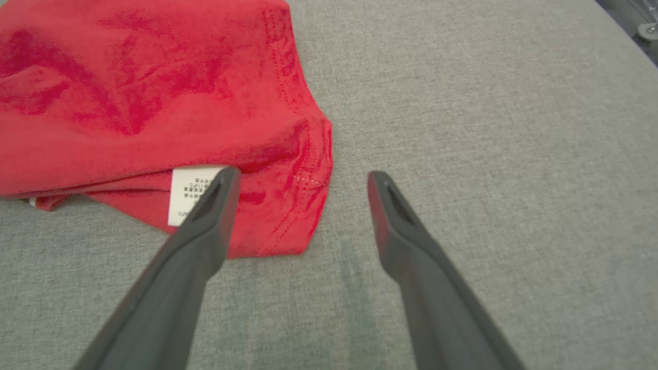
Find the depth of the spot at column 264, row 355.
5.7in

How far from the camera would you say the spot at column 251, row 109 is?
7.0in

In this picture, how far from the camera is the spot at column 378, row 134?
7.4in

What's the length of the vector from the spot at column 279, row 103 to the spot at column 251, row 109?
0.6in

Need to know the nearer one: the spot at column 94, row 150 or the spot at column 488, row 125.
The spot at column 94, row 150

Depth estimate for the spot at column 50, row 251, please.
6.1in

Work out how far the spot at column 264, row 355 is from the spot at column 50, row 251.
4.7in

